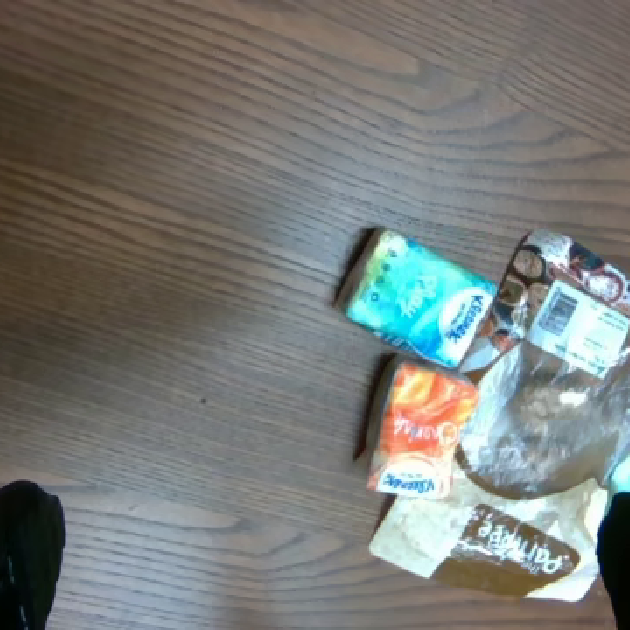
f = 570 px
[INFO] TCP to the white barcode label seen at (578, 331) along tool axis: 22.3 cm
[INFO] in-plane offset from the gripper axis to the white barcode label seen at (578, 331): 14.7 cm right and 8.1 cm down
